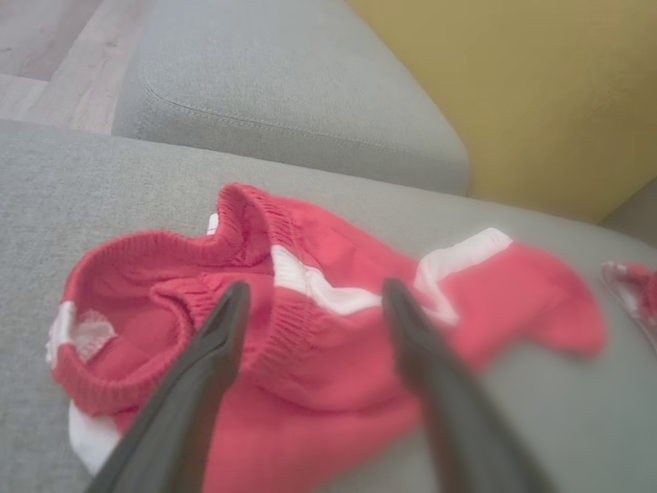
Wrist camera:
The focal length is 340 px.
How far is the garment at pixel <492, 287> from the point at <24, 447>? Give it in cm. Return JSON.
{"result_cm": 27}
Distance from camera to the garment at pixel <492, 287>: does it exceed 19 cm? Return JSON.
{"result": true}
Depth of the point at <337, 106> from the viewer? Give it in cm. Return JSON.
{"result_cm": 49}
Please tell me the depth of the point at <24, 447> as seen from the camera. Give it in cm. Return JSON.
{"result_cm": 11}
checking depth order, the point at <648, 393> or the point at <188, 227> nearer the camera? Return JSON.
{"result": "point at <188, 227>"}
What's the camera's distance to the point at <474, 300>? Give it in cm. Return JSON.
{"result_cm": 21}
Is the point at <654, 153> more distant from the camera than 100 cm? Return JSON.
{"result": false}
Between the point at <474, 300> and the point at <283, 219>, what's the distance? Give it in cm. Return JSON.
{"result_cm": 14}
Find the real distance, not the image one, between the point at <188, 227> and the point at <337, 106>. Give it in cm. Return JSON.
{"result_cm": 35}
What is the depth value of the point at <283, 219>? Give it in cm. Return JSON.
{"result_cm": 16}
